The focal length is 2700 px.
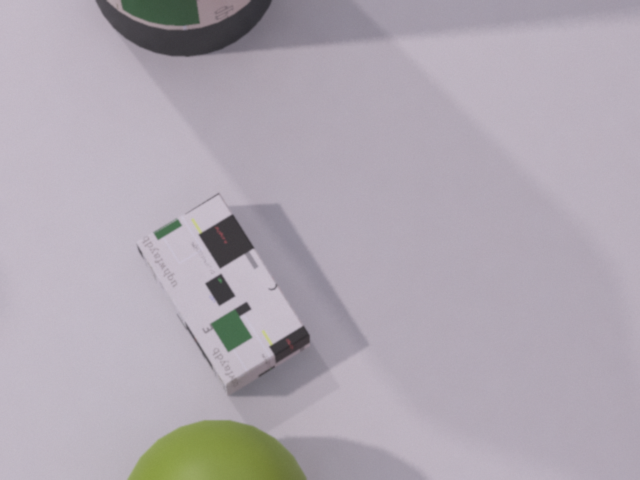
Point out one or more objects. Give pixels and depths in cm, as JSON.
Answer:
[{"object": "box", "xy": [223, 294], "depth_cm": 117.7}]

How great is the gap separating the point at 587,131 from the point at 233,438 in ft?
0.74

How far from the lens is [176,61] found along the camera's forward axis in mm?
1228

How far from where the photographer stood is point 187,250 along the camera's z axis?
3.876ft

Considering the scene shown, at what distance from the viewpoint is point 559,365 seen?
119.5 cm

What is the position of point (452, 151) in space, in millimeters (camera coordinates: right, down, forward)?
(60, -40, 1218)

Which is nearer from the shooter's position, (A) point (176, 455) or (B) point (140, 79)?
(A) point (176, 455)

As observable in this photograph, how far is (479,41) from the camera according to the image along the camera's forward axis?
4.037ft

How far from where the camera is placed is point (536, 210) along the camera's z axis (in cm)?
121.2

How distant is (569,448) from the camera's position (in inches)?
46.71

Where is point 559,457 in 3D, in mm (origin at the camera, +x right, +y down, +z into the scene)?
(105, 96, 1185)

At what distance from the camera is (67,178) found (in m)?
1.22

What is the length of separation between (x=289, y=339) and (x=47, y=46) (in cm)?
18.2

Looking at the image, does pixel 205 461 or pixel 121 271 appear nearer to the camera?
pixel 205 461

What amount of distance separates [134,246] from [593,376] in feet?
0.70

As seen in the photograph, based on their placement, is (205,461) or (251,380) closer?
(205,461)

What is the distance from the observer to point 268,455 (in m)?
1.12

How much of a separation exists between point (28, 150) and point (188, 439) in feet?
0.57
